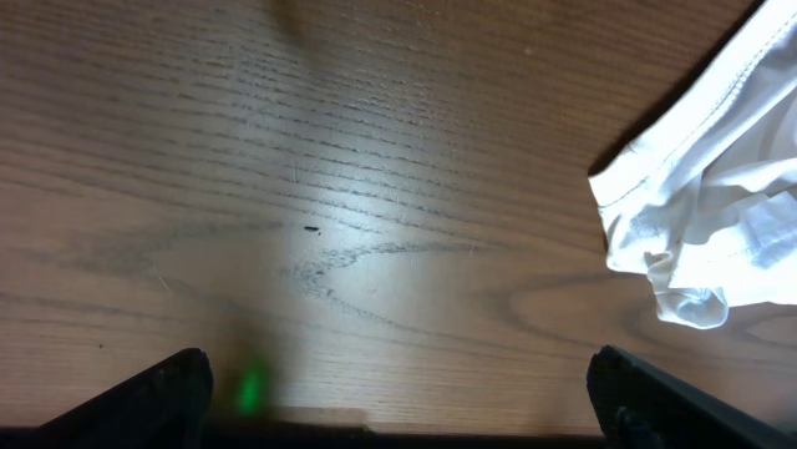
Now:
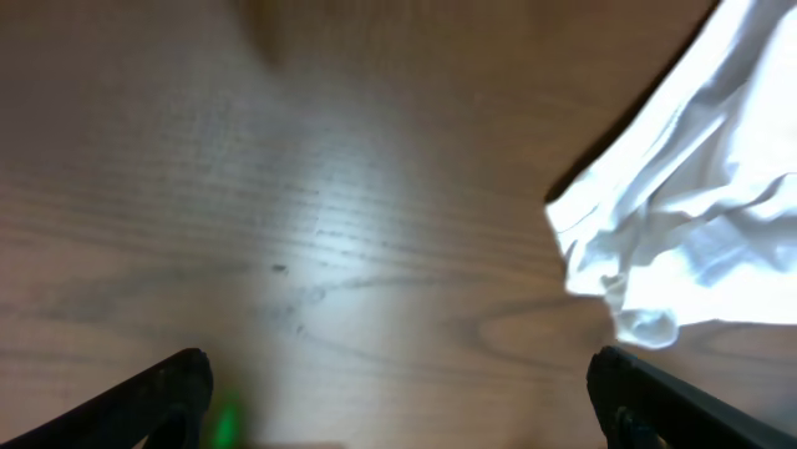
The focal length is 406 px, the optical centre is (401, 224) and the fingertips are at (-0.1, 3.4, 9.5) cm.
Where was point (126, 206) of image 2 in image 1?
[158, 156]
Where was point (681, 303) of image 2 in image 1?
[734, 284]
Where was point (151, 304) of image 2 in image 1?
[183, 260]
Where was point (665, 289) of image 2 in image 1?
[717, 269]
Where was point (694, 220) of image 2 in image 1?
[754, 196]
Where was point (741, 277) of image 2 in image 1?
out of view
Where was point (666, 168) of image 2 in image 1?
[726, 139]
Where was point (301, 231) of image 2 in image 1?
[336, 190]
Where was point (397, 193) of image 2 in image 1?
[437, 154]
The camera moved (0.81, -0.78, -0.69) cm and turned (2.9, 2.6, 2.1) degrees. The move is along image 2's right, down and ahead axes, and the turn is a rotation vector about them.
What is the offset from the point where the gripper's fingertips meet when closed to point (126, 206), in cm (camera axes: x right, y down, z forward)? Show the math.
Match in image 1: (158, 156)
Lens distortion: small
Without the rotation = (158, 156) rotated by (-2.9, -2.6, -2.1) degrees = (132, 185)
Parallax in y = 185 - 206 = -21 px
Pixels from centre = 185 - 224 = -39 px
Depth = (focal length × move down - pixels from centre × move ahead) / parallax = (406 × (-0.78) - (-39) × (-0.69)) / (-21) = (-316.68 - 26.91) / (-21) = -343.59 / (-21) = 16.4 cm
Right of the camera ≈ -11.3 cm
Down from the camera ≈ -0.8 cm
Offset = (right, down, depth) - fingertips = (-11.3, -0.8, 16.4) - (-0.1, 3.4, 9.5) = (-11.2, -4.2, 6.9) cm
Is that point where the fingertips would close? no
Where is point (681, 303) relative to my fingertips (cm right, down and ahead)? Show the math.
Match in image 1: (734, 284)
Lens distortion: small
Without the rotation = (734, 284) rotated by (-2.9, -2.6, -2.1) degrees = (709, 291)
Parallax in x = 709 - 681 = 28 px
Pixels from centre = 709 - 401 = 308 px
Depth = (focal length × move right - pixels from centre × move ahead) / parallax = (406 × 0.81 - 308 × (-0.69)) / 28 = (328.86 - (-212.52)) / 28 = 541.38 / 28 = 19.3 cm
Right of the camera ≈ 13.5 cm
Down from the camera ≈ 3.8 cm
Offset = (right, down, depth) - fingertips = (13.5, 3.8, 19.3) - (-0.1, 3.4, 9.5) = (13.6, 0.4, 9.8) cm
Is that point where the fingertips would close? no
